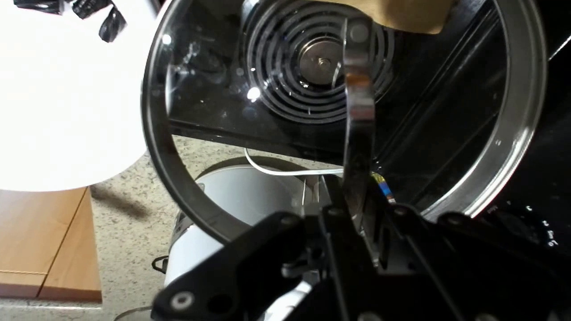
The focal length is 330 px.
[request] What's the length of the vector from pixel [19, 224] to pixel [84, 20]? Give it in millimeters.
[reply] About 1054 mm, straight-line.
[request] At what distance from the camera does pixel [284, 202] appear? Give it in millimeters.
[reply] Roughly 534 mm.
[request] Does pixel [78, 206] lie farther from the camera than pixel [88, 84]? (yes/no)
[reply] yes
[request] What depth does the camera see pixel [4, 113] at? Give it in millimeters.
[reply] It's roughly 322 mm from the lens.
